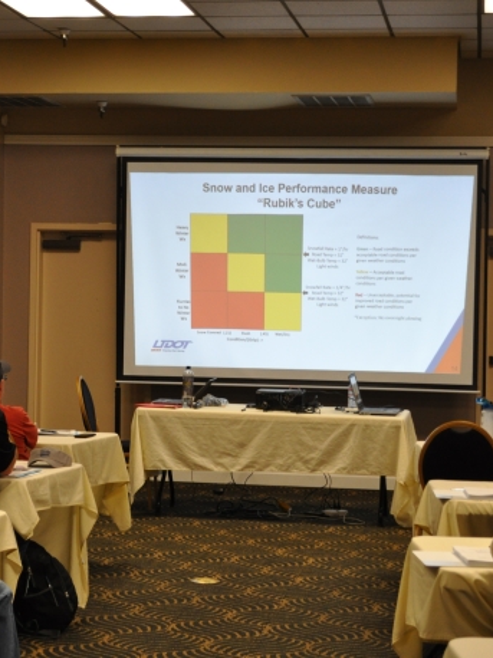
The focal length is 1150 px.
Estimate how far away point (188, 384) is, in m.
7.676
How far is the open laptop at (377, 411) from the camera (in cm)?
749.2
